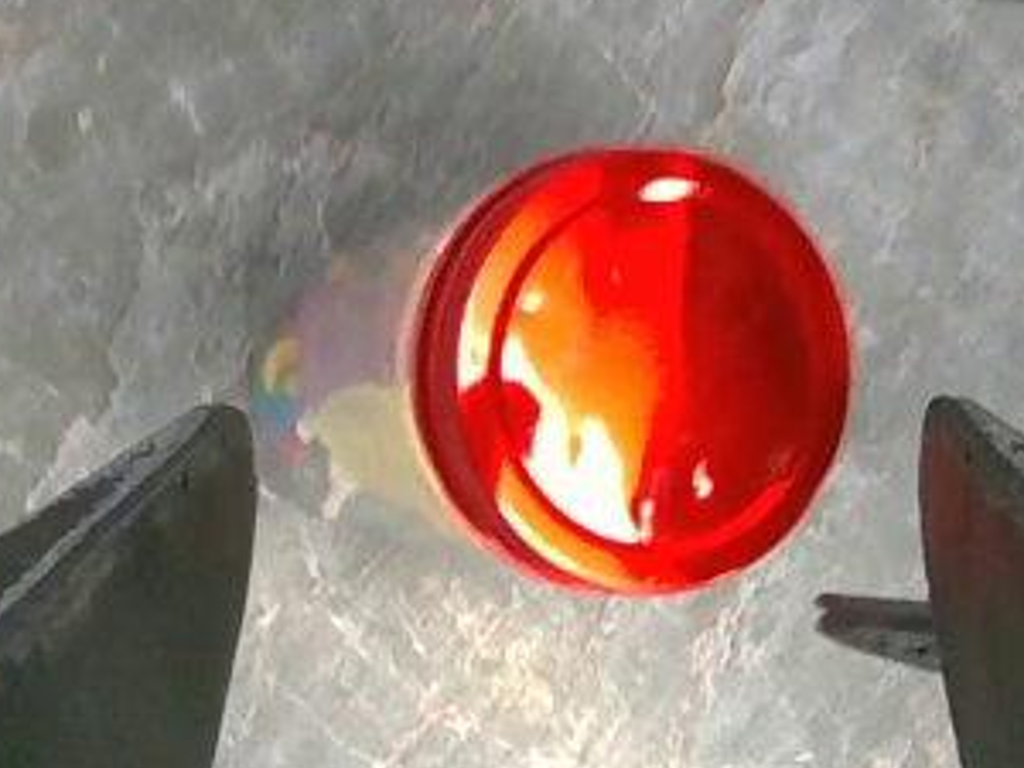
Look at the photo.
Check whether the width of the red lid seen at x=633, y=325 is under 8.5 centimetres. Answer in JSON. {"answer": true}
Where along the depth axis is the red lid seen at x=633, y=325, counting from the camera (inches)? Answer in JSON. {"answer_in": 7.8}
